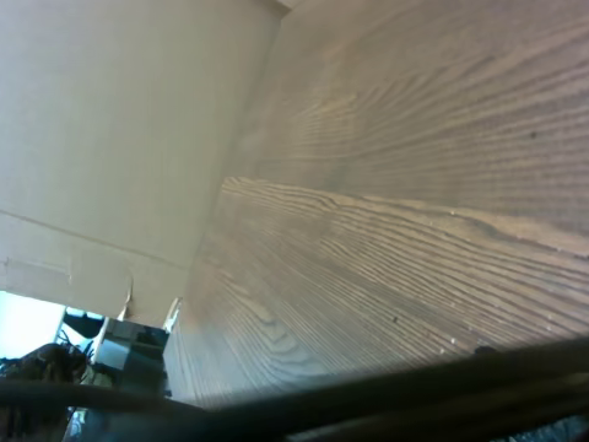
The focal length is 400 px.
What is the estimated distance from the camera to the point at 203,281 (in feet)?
2.562

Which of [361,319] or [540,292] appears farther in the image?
[361,319]

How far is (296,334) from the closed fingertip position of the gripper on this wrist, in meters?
0.333

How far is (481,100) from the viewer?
0.975 feet

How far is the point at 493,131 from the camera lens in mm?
278

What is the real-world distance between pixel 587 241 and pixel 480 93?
0.462 ft

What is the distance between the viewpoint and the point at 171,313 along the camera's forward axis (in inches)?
35.32

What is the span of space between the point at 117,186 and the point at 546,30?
0.786 meters

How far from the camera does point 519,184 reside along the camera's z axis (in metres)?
0.249

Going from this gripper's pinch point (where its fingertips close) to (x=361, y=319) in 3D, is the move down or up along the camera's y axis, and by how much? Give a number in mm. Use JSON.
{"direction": "down", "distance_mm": 48}

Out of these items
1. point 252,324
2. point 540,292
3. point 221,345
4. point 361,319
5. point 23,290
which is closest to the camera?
point 540,292

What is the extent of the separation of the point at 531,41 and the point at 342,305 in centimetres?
24.8

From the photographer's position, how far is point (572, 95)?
9.33 inches

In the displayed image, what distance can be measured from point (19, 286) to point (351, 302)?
29.67 inches

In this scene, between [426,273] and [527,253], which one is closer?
[527,253]

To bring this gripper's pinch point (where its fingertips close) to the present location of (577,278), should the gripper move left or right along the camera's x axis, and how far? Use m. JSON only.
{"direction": "right", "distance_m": 0.146}

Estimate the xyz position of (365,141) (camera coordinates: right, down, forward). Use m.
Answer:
(0.073, -0.083, 0.419)

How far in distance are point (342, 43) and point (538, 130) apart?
367 millimetres

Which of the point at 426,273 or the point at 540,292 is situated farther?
the point at 426,273

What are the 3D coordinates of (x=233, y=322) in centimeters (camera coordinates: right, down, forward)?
(-8.9, 14.7, 57.7)

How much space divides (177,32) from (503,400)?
0.917m

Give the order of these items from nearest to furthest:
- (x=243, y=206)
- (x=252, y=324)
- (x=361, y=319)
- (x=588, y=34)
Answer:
(x=588, y=34) → (x=361, y=319) → (x=252, y=324) → (x=243, y=206)

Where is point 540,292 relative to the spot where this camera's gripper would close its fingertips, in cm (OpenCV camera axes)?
(13.6, 0.4, 12.3)

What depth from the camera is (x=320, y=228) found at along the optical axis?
17.36 inches

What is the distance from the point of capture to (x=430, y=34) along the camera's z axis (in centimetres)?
37.8

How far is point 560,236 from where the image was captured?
218mm

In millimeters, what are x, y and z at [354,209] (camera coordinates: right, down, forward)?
(58, -12, 397)
